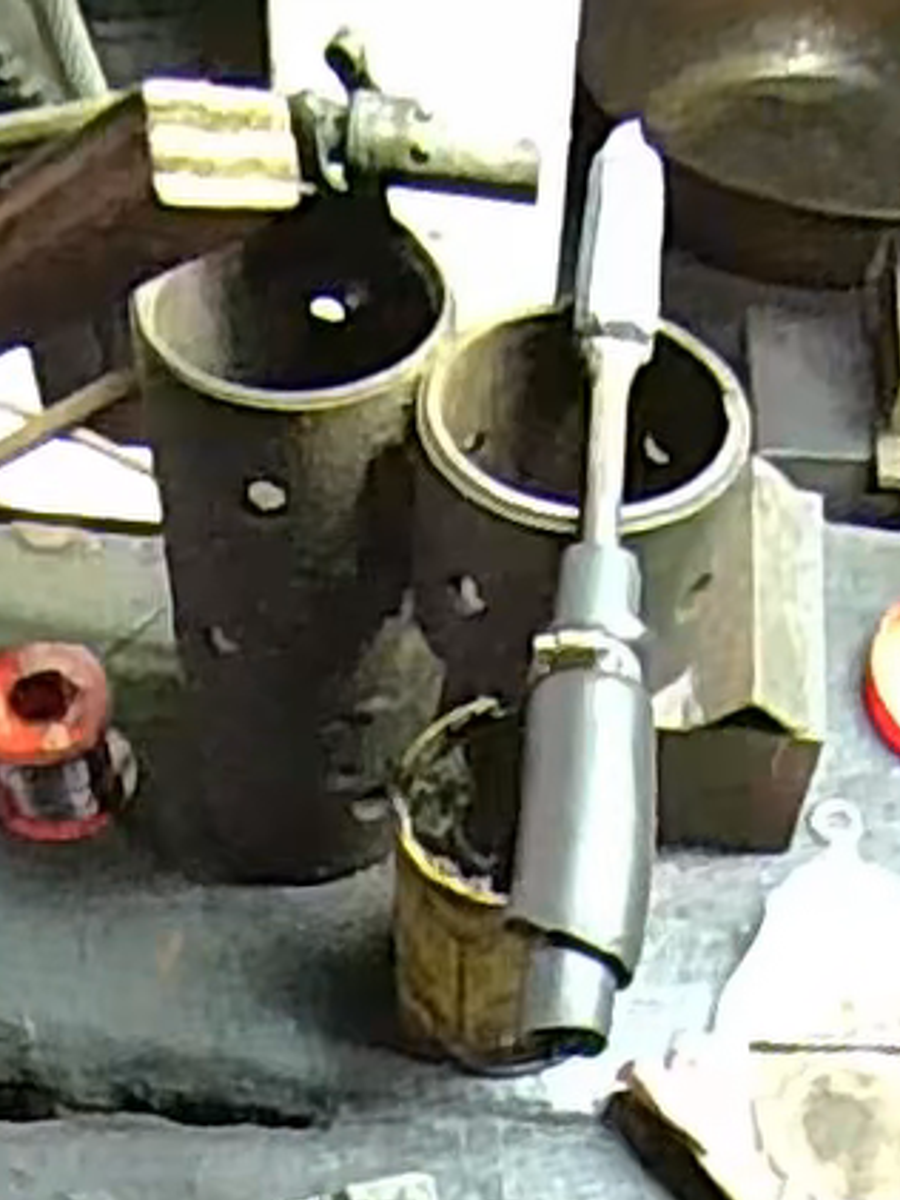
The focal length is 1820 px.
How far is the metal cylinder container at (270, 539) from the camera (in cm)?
57.2
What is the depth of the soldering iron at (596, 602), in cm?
43.4
